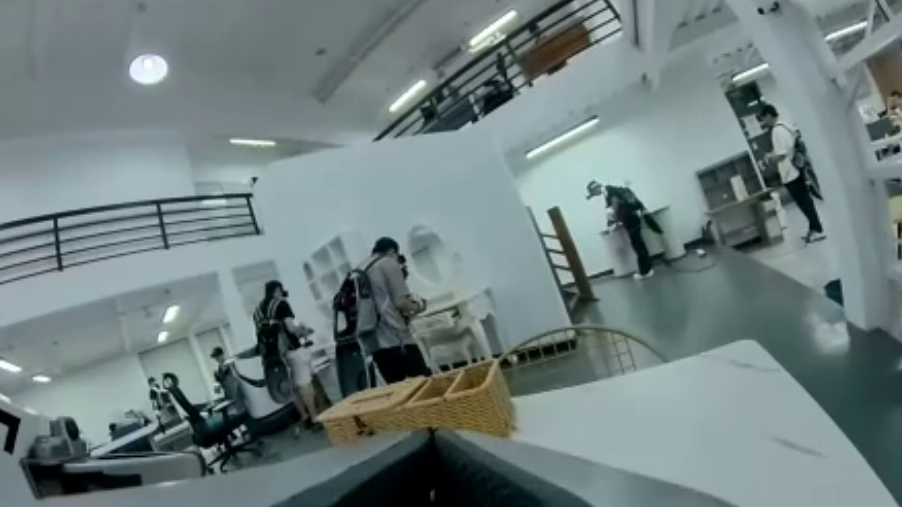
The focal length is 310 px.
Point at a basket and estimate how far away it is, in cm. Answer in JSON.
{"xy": [349, 419], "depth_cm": 47.0}
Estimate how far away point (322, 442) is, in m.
2.61
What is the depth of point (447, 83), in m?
4.26
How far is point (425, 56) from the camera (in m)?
6.52
